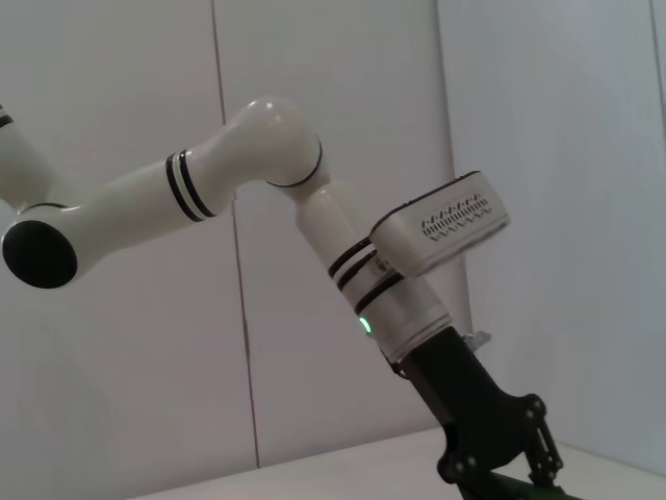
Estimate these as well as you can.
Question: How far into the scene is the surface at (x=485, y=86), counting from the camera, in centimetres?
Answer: 95.9 centimetres

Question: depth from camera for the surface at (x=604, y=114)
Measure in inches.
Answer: 29.6 inches

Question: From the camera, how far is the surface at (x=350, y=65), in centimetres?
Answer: 99.7 centimetres

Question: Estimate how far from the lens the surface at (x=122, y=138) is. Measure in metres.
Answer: 0.867 metres

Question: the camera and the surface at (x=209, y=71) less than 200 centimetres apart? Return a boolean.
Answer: true

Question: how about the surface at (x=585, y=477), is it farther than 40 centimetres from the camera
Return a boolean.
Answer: true

